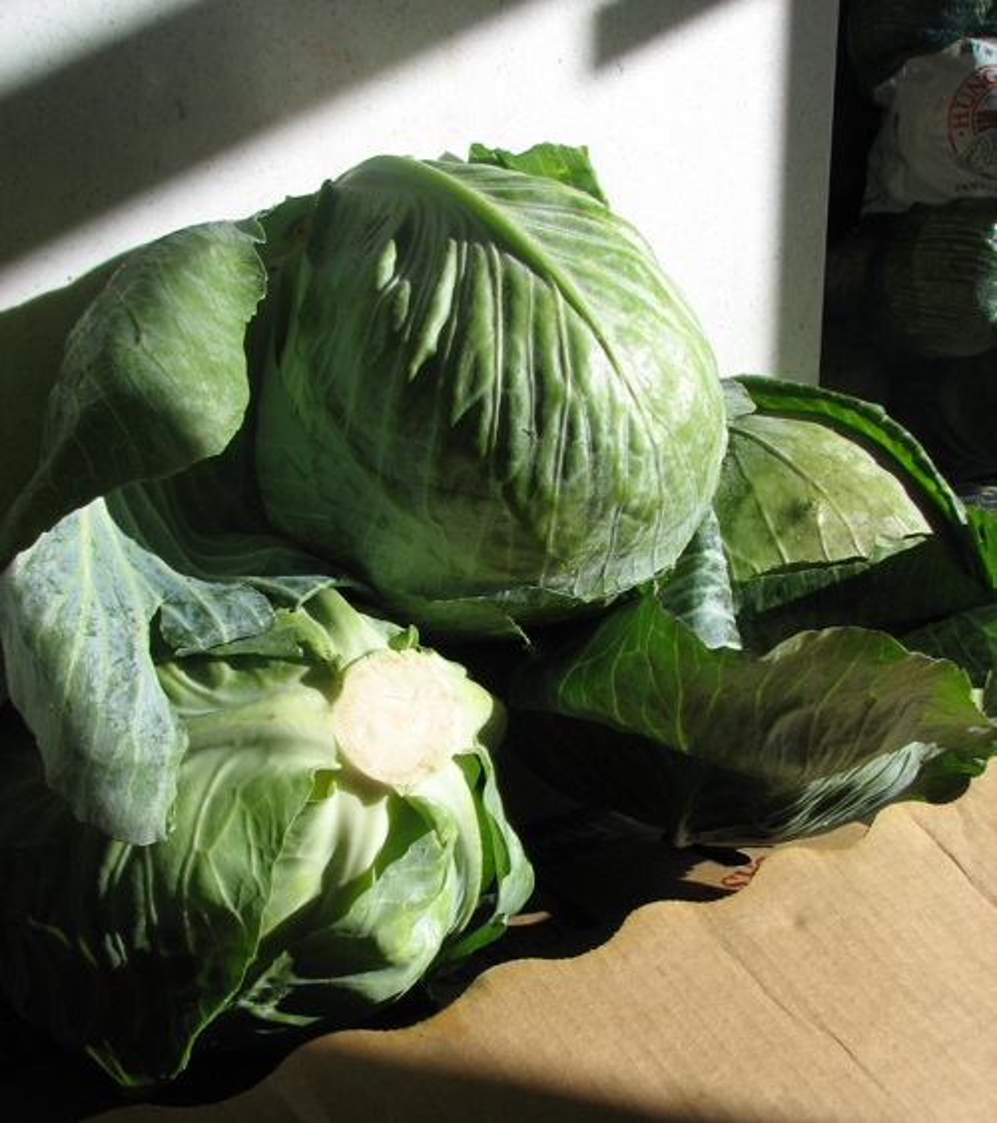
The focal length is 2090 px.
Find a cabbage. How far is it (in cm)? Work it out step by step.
Position in the image: (485, 397)
Endpoints: (341, 178), (613, 597)
Span in the image = √((613 − 341)² + (597 − 178)²) = 500 px
True span ≈ 19.7 cm
Depth = focal length × true span / span in the image = 2090 × 19.7 / 500 = 82.3 cm
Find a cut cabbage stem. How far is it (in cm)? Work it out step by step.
Position in the image: (397, 717)
Endpoints: (377, 651), (415, 786)
Span in the image = √((415 − 377)² + (786 − 651)²) = 140 px
True span ≈ 5.4 cm
Depth = focal length × true span / span in the image = 2090 × 5.4 / 140 = 80.6 cm
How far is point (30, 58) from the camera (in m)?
0.814
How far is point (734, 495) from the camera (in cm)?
95.8
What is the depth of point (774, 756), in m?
0.853
